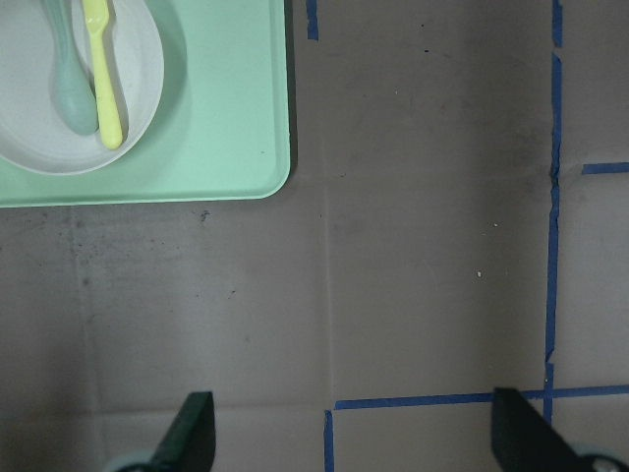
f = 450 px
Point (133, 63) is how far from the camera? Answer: 43.1 centimeters
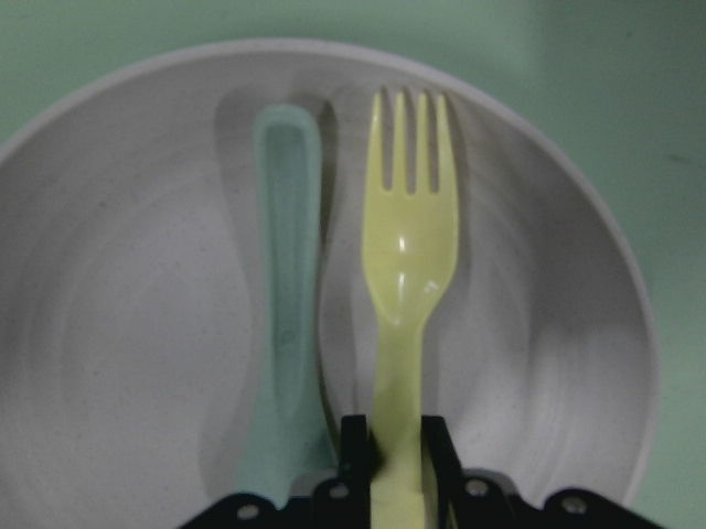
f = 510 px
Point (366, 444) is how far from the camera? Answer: 13.8 centimeters
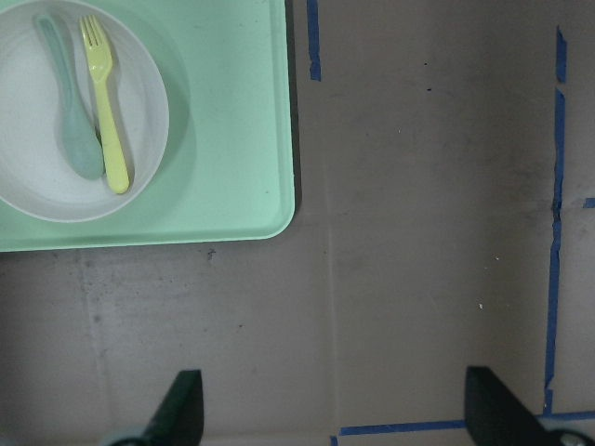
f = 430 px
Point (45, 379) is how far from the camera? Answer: 45.6 centimeters
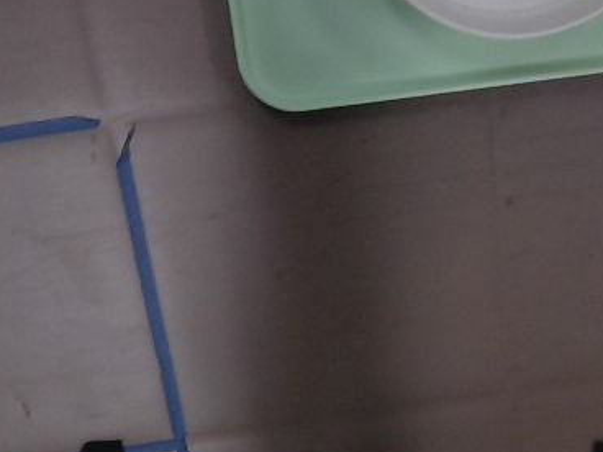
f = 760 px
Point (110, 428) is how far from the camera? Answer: 50.5 centimeters
